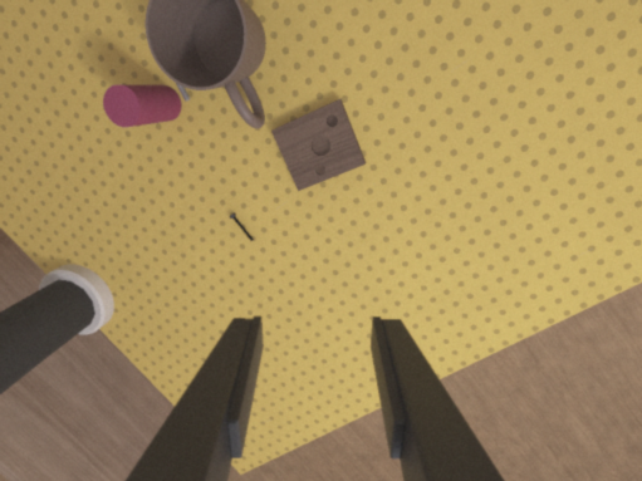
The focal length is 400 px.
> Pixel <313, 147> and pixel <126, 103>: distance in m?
approximately 0.165 m
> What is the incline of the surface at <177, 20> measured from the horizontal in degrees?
approximately 83°
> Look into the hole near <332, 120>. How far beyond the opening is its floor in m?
approximately 0.006 m
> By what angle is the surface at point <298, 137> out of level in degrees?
approximately 0°
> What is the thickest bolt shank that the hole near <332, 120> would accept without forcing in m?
approximately 0.011 m
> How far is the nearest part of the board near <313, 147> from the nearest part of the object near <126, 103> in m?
approximately 0.097 m
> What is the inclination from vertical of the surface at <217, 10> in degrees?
approximately 89°
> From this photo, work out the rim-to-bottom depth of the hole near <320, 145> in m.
approximately 0.005 m
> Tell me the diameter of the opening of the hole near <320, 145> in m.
approximately 0.019 m
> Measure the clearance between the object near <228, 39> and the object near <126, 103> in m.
approximately 0.033 m
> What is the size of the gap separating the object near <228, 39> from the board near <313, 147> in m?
approximately 0.017 m
